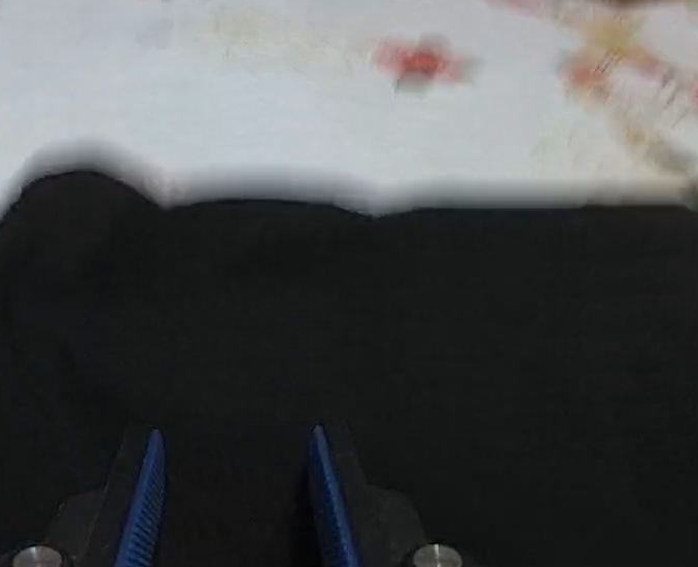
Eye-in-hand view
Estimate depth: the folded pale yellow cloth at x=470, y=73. Not in the image
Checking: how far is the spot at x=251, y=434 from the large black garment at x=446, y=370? 5.5 centimetres
